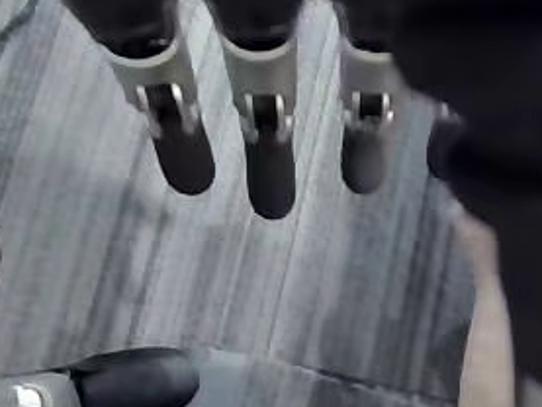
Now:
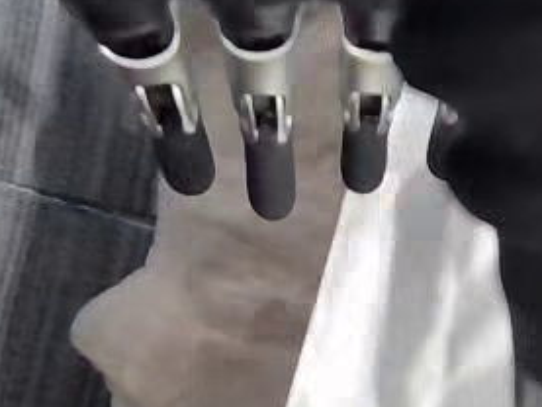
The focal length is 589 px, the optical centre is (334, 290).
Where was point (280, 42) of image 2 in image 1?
on the gripper
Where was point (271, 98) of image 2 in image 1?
on the gripper
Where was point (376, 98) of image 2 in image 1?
on the gripper
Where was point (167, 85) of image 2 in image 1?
on the gripper
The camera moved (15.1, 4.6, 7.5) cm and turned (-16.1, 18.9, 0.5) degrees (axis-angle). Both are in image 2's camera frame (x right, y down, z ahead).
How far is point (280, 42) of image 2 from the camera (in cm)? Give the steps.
In image 1: it moves with the camera, so can't triangulate
Depth by eye ≈ 12.9 cm
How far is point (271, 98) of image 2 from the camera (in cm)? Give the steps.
In image 1: it moves with the camera, so can't triangulate
Depth by eye ≈ 14.9 cm
